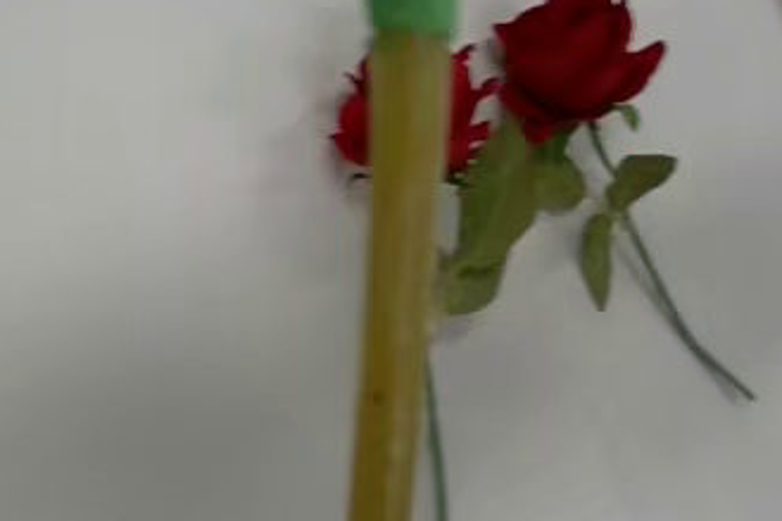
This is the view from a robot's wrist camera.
<question>For a 5 centimetres opening, is the red rose seen at (576, 55) narrow enough? (yes/no)</question>
<answer>No</answer>
<question>What is the distance between the camera and the red rose seen at (576, 55)?</question>
<answer>Approximately 50.3 centimetres</answer>
